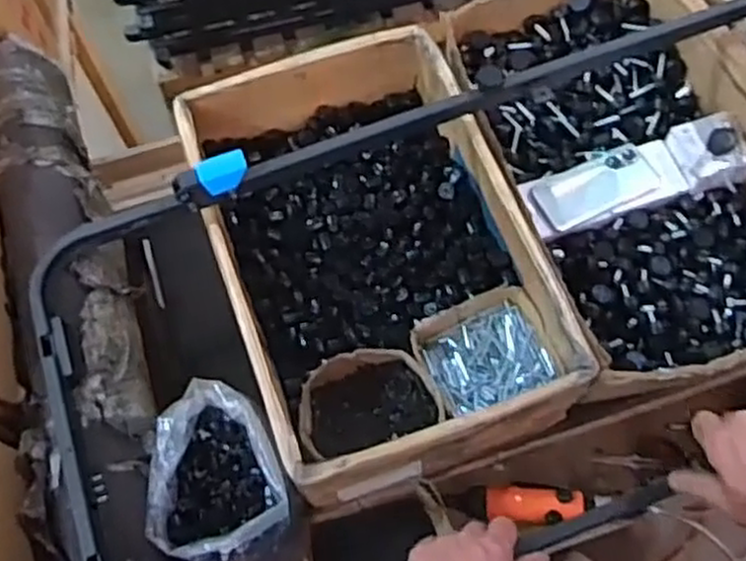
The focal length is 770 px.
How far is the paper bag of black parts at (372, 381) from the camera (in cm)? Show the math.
Edge pixels: (298, 431), (433, 383)
Actual span ~ 17.6 cm
Span in pixels = sqrt((433 - 298)**2 + (431 - 383)**2) = 143 px
Distance = focal length * actual span / span in pixels = 770 * 17.6 / 143 = 94.8 cm
